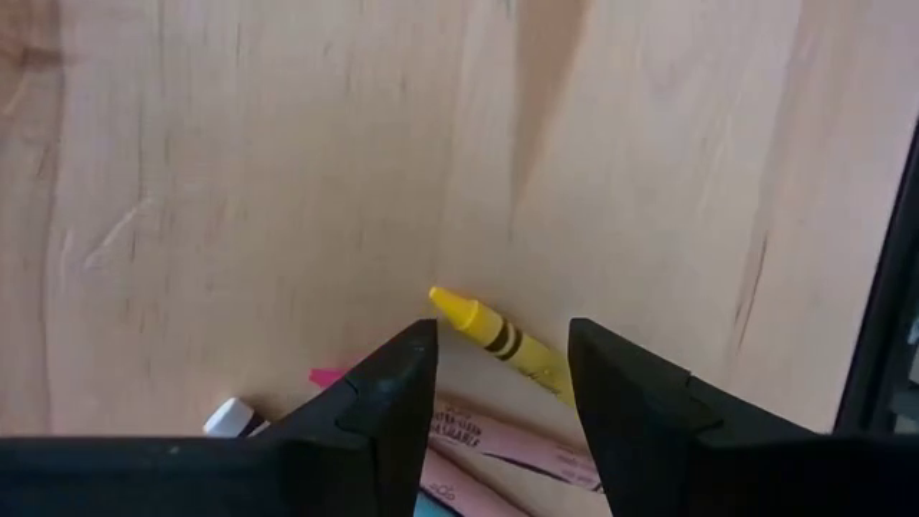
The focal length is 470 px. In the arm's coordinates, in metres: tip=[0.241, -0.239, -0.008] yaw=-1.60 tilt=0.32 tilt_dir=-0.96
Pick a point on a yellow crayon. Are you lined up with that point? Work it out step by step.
Yellow crayon: pixel (537, 361)
Going straight down, the gripper lands at: (498, 337)
Offset right in the picture ≈ 0.011 m
Offset up in the picture ≈ -0.008 m
Picture right, in the arm's axes = (cos(yaw), sin(yaw)) = (cos(-1.60), sin(-1.60)) = (-0.029, -1.000)
Picture up, in the arm's axes = (-sin(yaw), cos(yaw)) = (1.000, -0.029)
Move = offset right * picture right + offset up * picture up = 0.011 * (-0.029, -1.000) + (-0.008) * (1.000, -0.029) = (-0.008, -0.011) m
Target = tip + move = (0.241, -0.239) + (-0.008, -0.011) = (0.233, -0.250) m
Length of the move = sqrt((-0.008)^2 + (-0.011)^2) = 0.014 m
Lined up (within 0.02 m)? 0.014 < 0.02, so yes
